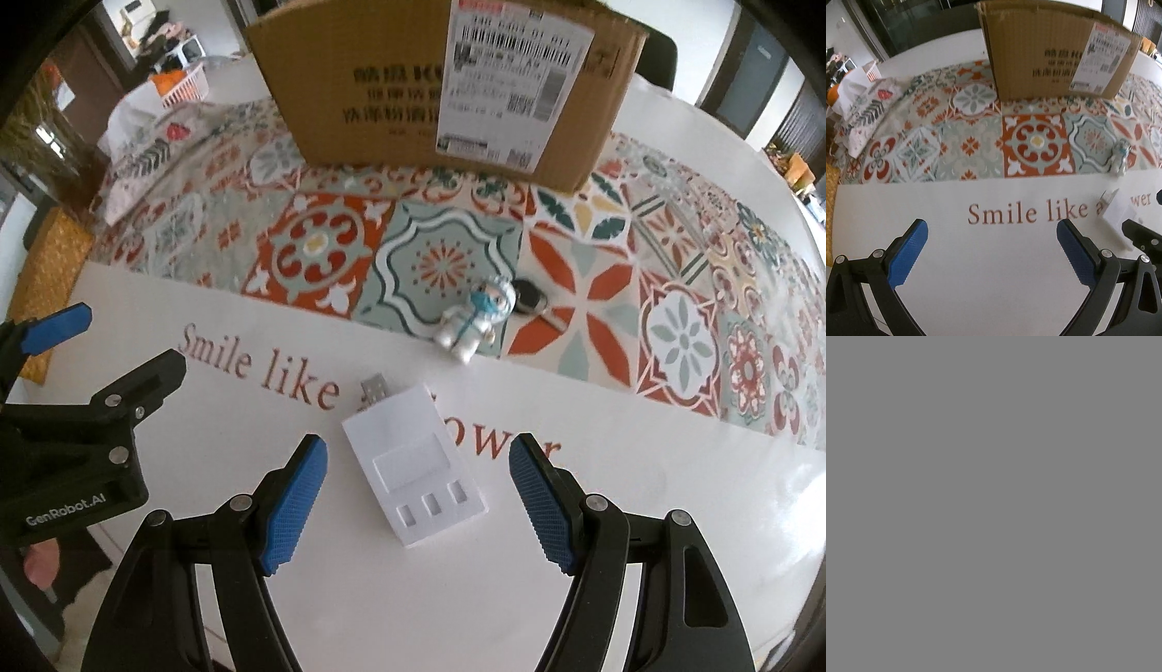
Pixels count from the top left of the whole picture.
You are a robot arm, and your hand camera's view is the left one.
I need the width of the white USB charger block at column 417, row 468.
4.7 centimetres.
